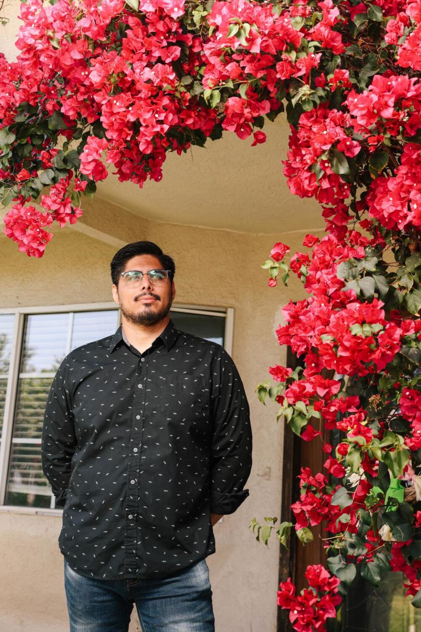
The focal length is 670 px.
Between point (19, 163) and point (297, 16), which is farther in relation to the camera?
point (19, 163)

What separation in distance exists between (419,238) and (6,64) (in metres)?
1.69

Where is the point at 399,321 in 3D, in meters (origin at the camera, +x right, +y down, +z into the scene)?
(0.55, 0.01, 1.96)

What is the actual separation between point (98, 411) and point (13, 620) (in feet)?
10.2

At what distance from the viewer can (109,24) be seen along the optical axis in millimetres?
2264

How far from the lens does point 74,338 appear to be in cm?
509

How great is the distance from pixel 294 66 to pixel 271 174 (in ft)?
6.38

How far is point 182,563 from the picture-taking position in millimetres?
2262

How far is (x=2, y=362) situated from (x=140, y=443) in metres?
3.36

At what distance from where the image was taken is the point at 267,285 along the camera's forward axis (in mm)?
4691

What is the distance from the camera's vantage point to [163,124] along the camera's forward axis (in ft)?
7.13

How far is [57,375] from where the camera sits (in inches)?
107

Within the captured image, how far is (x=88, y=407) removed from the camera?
97.0 inches

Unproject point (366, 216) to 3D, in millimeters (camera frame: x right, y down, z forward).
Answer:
(900, -572, 3836)

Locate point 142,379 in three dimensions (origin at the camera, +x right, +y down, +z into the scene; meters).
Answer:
(-0.25, 0.24, 2.47)

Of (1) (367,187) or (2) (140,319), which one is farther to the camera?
(2) (140,319)

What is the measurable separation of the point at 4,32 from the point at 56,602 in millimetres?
3659

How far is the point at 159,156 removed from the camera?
241cm

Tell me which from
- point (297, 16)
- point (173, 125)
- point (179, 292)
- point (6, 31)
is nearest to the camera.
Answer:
point (297, 16)

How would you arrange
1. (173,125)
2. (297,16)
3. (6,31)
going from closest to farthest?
1. (297,16)
2. (173,125)
3. (6,31)

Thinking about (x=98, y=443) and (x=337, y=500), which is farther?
(x=98, y=443)

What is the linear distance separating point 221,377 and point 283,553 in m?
2.32

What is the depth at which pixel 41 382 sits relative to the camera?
17.0 feet
